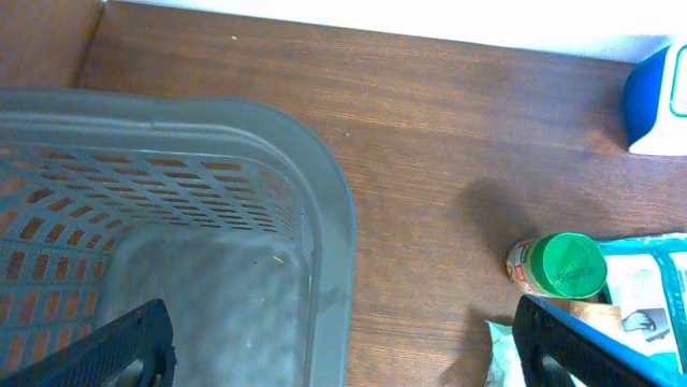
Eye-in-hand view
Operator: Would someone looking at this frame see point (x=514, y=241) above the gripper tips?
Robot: Yes.
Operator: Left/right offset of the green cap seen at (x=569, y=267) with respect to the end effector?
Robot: About 22.9 cm to the right.
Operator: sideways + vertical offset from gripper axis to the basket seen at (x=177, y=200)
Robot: It's 14.3 cm to the left and 6.4 cm down.
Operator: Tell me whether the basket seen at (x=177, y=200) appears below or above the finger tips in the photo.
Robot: In the photo, the basket seen at (x=177, y=200) is above the finger tips.
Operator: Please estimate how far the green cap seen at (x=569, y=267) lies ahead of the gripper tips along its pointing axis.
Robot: 21.4 cm or so.
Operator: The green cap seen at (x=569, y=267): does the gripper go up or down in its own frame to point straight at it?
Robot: Shift down.
